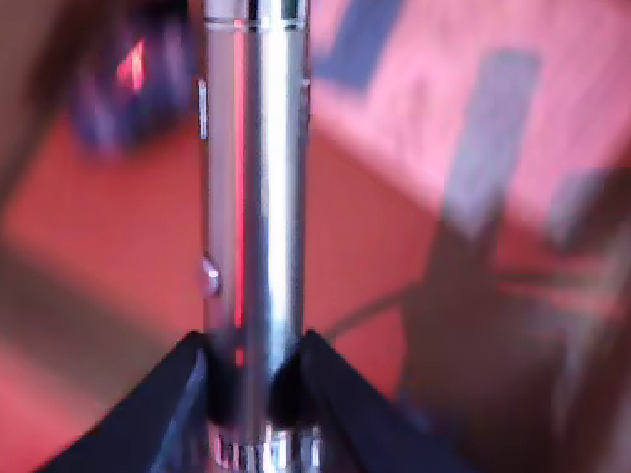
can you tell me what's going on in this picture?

a shiny silver pen-like object is held upright between two dark gripper fingers, with a blurry red and pink background behind it.

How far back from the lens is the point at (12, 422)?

257 millimetres

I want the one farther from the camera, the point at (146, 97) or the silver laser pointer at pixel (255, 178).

the point at (146, 97)

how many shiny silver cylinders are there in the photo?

there's just one shiny silver cylinder.

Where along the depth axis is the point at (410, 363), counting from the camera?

247 millimetres

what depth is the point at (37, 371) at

259 millimetres

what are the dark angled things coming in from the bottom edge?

they look like the fingers of the gripper.

